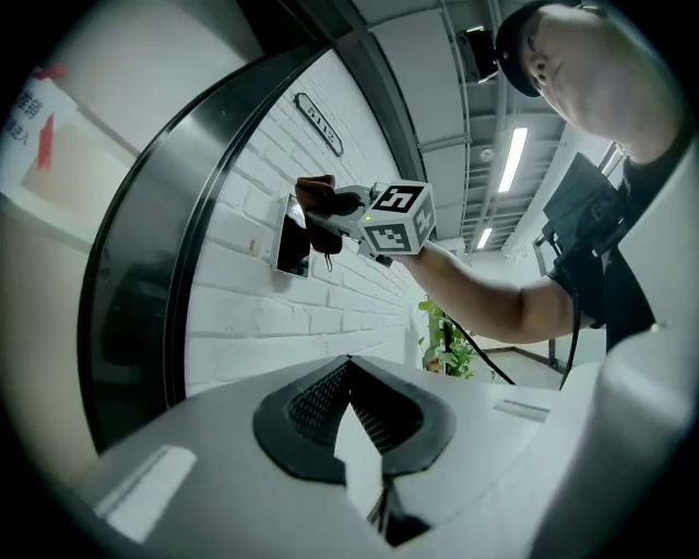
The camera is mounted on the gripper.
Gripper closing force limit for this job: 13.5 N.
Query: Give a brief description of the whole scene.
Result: A person in a dark cap and dark top reaches out with a hand-held gripper covered in black-and-white markers, holding something brown against a dark panel on a white brick wall. A dark-framed doorway is on the left, and a leafy green plant stands in the background under strip ceiling lights. Another gripper's pale body and black jaws fill the bottom of the view.
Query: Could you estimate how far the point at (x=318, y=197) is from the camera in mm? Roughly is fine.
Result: About 242 millimeters
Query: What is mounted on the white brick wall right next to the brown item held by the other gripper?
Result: A dark panel with a light frame
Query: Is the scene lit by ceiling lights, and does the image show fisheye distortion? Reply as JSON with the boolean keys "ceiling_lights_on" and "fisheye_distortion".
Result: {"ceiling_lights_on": true, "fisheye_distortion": true}
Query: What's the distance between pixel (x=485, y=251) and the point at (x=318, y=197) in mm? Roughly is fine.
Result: About 6406 millimeters
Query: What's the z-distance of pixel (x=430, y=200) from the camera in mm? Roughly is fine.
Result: About 179 millimeters
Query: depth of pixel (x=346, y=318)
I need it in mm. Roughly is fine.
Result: About 482 millimeters
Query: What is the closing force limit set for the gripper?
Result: 13.5 N
